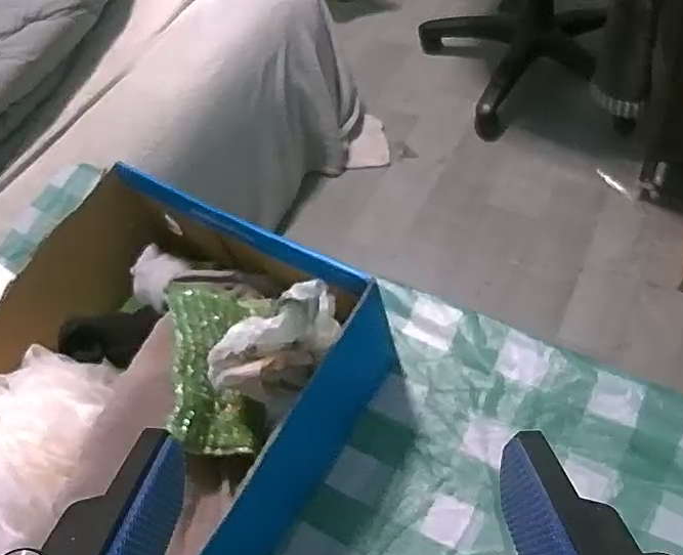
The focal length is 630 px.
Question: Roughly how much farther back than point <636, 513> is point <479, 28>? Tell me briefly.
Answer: by 112 cm

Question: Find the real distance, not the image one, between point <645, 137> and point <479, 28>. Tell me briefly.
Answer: Approximately 50 cm.

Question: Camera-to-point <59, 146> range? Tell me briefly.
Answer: 102 cm.

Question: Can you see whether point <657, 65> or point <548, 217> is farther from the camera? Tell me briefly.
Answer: Point <548, 217> is the farther one.

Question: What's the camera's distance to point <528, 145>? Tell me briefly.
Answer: It's about 139 cm away.

